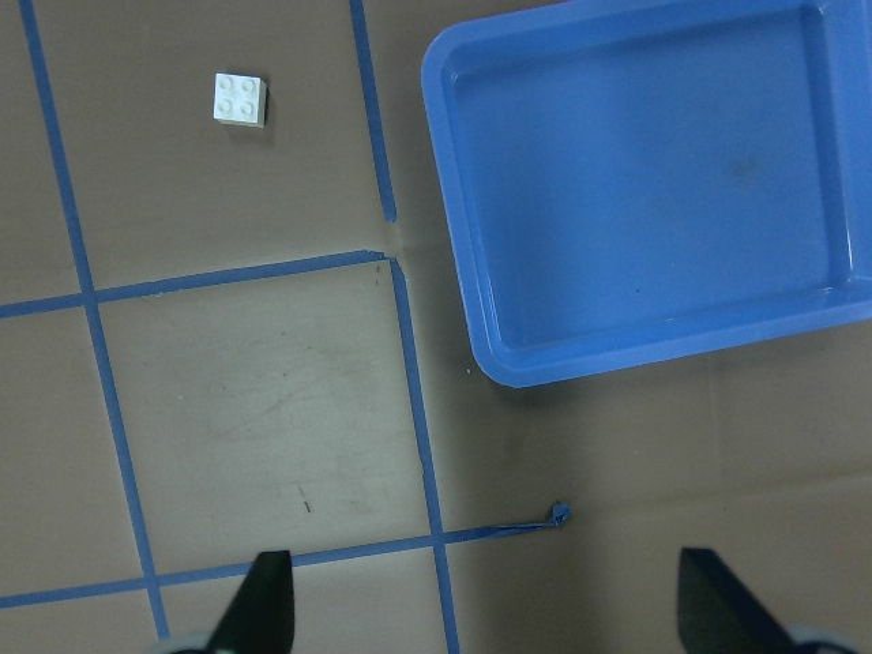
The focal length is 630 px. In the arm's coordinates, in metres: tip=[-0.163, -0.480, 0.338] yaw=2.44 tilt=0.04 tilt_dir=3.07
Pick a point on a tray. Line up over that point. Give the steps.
Tray: pixel (656, 169)
Going straight down, the gripper lands at: (446, 362)
Gap right in the image ≈ 0.166 m
Gap up in the image ≈ 0.146 m
Image right, in the arm's axes = (cos(yaw), sin(yaw)) = (cos(2.44), sin(2.44)) = (-0.764, 0.645)
Image up, in the arm's axes = (-sin(yaw), cos(yaw)) = (-0.645, -0.764)
Move = gap right × image right + gap up × image up = 0.166 × (-0.764, 0.645) + 0.146 × (-0.645, -0.764) = (-0.221, -0.004) m
Goal = tip + move = (-0.163, -0.480) + (-0.221, -0.004) = (-0.384, -0.484) m
Distance to move = √((-0.221)² + (-0.004)²) = 0.221 m
Lined up to begin with (within 0.02 m)? 0.221 ≥ 0.02, so no
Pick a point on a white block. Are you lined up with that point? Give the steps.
White block: pixel (240, 96)
Going straight down, the gripper lands at: (446, 362)
Gap right in the image ≈ -0.145 m
Gap up in the image ≈ 0.202 m
Image right, in the arm's axes = (cos(yaw), sin(yaw)) = (cos(2.44), sin(2.44)) = (-0.764, 0.645)
Image up, in the arm's axes = (-sin(yaw), cos(yaw)) = (-0.645, -0.764)
Move = gap right × image right + gap up × image up = -0.145 × (-0.764, 0.645) + 0.202 × (-0.645, -0.764) = (-0.020, -0.248) m
Goal = tip + move = (-0.163, -0.480) + (-0.020, -0.248) = (-0.183, -0.728) m
Distance to move = √((-0.020)² + (-0.248)²) = 0.249 m
Lined up (within 0.02 m)? 0.249 ≥ 0.02, so no
